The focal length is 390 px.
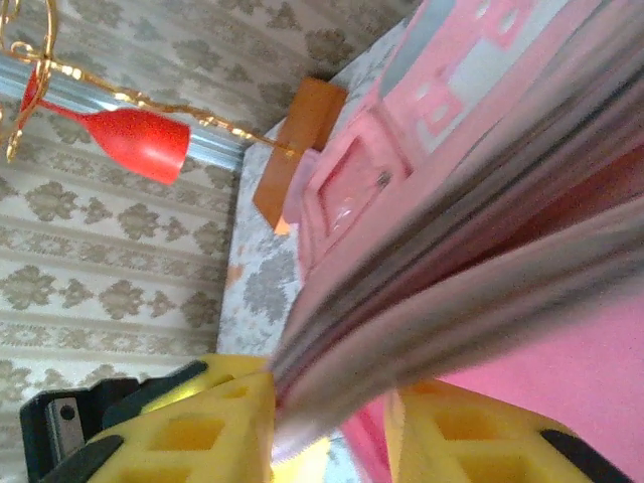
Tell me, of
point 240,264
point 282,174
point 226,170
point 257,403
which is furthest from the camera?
point 226,170

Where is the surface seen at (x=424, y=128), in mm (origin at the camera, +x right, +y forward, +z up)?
(72, 285, 82)

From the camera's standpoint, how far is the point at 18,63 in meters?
0.610

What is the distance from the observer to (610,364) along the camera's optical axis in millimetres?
157

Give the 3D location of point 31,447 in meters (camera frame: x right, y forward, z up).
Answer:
(-0.110, 0.146, -0.077)

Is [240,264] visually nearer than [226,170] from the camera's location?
Yes

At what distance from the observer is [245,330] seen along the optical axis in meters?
0.605

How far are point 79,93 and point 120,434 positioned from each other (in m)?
0.756

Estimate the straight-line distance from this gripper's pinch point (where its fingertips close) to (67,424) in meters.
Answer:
0.122

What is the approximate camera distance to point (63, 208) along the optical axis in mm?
642

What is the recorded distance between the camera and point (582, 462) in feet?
0.181

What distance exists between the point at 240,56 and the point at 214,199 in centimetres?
31.6

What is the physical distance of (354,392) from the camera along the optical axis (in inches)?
3.29

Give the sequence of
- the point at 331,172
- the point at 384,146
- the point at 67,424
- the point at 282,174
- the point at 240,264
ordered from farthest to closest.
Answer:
the point at 240,264 > the point at 282,174 > the point at 331,172 > the point at 384,146 > the point at 67,424

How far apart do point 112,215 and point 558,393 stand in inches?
27.89

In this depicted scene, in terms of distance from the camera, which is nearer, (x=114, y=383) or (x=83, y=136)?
(x=114, y=383)

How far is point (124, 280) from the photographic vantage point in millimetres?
677

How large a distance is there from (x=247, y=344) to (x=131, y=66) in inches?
18.29

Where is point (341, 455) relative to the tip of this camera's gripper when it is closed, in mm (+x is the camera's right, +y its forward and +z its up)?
(15, 279, -169)

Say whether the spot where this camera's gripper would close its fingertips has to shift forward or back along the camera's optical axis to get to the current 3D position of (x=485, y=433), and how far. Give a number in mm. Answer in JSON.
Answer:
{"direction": "back", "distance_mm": 23}

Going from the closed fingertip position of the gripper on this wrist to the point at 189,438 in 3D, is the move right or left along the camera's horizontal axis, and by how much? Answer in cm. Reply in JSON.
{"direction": "left", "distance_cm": 2.6}

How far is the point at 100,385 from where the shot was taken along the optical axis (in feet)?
0.543

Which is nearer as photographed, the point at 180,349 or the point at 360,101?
the point at 360,101

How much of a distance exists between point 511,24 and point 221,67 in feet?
1.541

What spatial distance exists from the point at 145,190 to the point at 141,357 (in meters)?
0.299

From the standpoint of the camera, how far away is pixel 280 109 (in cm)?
68.7

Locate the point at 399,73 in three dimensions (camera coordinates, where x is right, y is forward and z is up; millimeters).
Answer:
(63, 330, 141)
